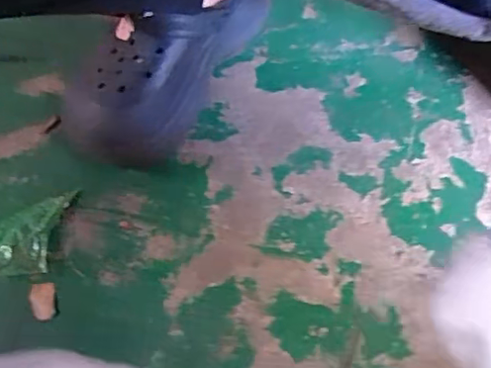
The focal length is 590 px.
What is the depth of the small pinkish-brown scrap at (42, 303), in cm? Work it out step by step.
Endpoints: (42, 282), (42, 321)
True size ≈ 3.4 cm
Apparent size = 321 − 282 = 39 px
Distance = focal length × true size / apparent size = 590 × 3.4 / 39 = 51.4 cm
